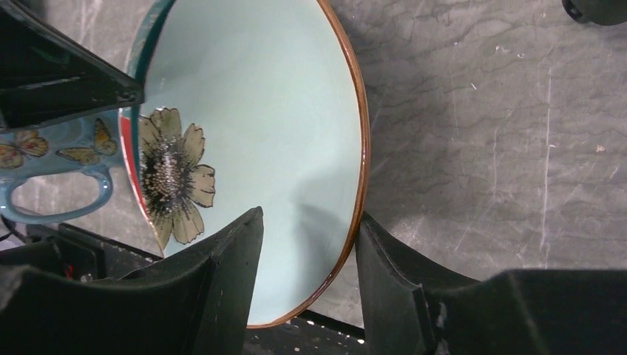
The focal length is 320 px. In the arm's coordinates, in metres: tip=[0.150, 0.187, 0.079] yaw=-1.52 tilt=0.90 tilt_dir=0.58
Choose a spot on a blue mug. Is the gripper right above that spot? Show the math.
Blue mug: at (72, 146)
Where the gripper would land: (318, 212)
Gap right in the image ≈ -0.241 m
Gap up in the image ≈ 0.028 m
Image right, in the arm's axes = (cos(yaw), sin(yaw)) = (cos(-1.52), sin(-1.52)) = (0.051, -0.999)
Image up, in the arm's axes = (-sin(yaw), cos(yaw)) = (0.999, 0.051)
Move = gap right × image right + gap up × image up = -0.241 × (0.051, -0.999) + 0.028 × (0.999, 0.051) = (0.016, 0.242) m
Goal = tip + move = (0.150, 0.187) + (0.016, 0.242) = (0.166, 0.429) m
Distance to move = √(0.016² + 0.242²) = 0.243 m
Lined up (within 0.02 m)? 0.243 ≥ 0.02, so no
